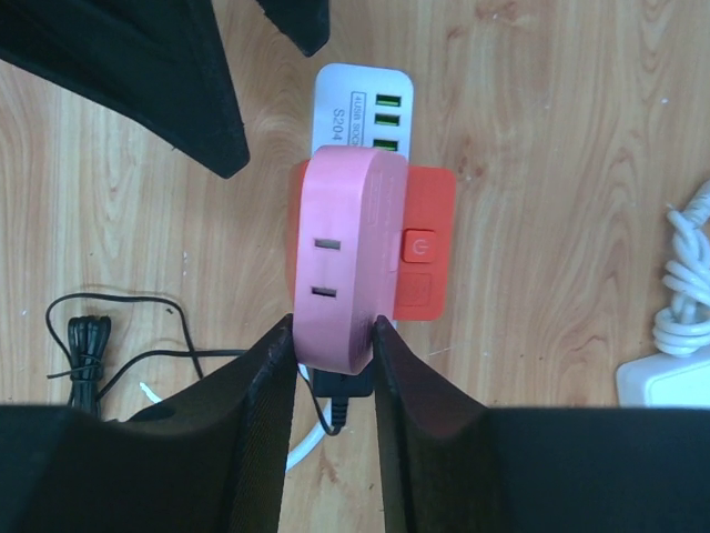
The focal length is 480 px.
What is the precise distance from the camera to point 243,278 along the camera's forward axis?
26.2 cm

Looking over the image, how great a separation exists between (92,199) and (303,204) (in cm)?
17.5

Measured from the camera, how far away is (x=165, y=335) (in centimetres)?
25.9

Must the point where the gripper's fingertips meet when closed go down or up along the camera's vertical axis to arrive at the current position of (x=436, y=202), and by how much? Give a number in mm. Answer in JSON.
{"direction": "up", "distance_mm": 42}

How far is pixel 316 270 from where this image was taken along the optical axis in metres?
0.123

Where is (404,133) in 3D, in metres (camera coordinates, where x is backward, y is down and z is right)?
(-0.237, -0.066, 0.025)

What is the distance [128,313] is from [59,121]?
10.4 centimetres

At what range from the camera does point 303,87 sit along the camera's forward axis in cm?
25.6

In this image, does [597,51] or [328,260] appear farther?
[597,51]

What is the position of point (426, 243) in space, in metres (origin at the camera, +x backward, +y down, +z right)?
(-0.178, -0.008, 0.027)

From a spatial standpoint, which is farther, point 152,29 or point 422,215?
point 422,215

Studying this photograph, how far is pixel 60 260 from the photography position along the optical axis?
24.6 cm

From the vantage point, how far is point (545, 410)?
0.034 meters

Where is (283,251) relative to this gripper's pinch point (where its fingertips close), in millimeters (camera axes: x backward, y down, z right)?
(-114, -27, -33)

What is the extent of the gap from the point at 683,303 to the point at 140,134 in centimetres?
32.5

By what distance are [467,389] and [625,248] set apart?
0.434 ft

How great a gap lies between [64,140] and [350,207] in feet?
0.644

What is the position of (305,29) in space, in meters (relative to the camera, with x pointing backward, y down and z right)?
(-0.168, -0.084, -0.018)

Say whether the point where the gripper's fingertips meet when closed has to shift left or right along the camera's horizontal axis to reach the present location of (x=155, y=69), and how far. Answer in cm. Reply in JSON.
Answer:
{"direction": "left", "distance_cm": 3.9}

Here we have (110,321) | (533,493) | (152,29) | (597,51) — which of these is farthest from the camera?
(597,51)

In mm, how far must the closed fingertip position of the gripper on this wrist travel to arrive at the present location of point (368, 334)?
14

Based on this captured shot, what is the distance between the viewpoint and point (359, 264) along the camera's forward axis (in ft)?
0.407

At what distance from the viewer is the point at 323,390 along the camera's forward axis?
15.6cm

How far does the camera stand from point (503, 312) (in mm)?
288

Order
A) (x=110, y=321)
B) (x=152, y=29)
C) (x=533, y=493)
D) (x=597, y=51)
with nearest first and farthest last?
1. (x=533, y=493)
2. (x=152, y=29)
3. (x=110, y=321)
4. (x=597, y=51)

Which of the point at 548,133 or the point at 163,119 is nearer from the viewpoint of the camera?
the point at 163,119

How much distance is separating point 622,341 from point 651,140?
0.127m
